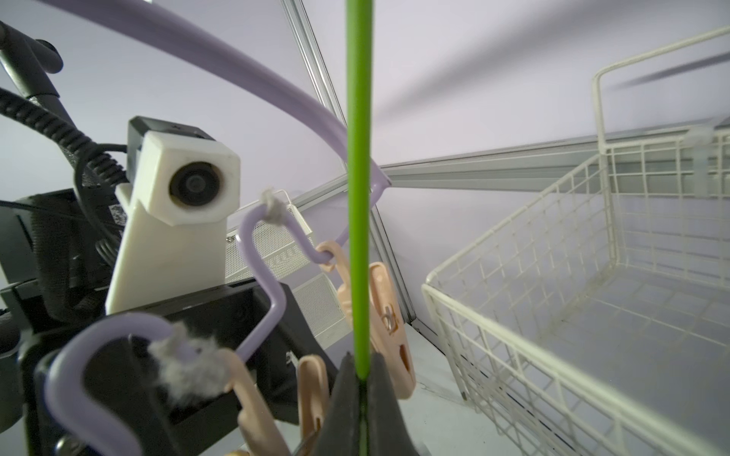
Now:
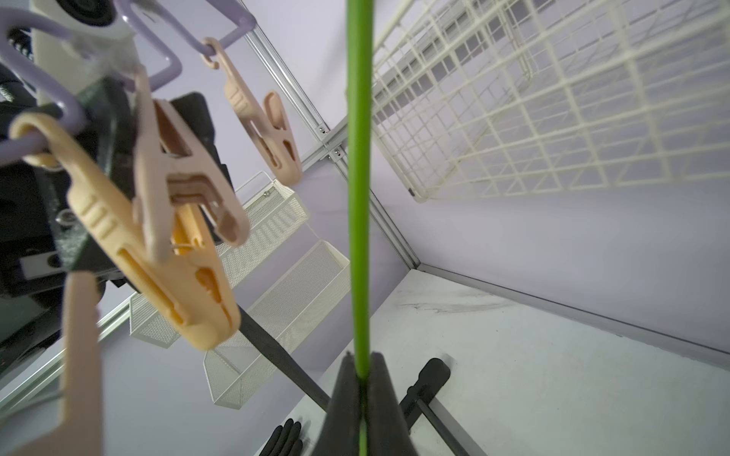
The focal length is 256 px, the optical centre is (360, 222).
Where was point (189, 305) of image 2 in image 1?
moved
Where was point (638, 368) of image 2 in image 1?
out of view
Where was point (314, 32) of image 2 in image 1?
[375, 79]
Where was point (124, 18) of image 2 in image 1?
moved
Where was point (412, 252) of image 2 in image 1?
[411, 306]
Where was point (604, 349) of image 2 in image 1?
out of view
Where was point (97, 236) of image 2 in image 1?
moved
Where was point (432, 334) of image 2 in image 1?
[414, 414]
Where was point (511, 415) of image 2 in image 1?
out of view
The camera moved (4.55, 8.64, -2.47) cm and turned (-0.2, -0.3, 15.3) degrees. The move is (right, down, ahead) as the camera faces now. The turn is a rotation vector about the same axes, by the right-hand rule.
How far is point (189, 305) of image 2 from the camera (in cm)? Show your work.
Match in image 1: it moved, so can't triangulate
Depth by eye ~ 7.9 cm
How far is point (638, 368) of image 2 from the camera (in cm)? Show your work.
Match in image 1: out of view, so can't triangulate
Depth by eye ~ 28.0 cm
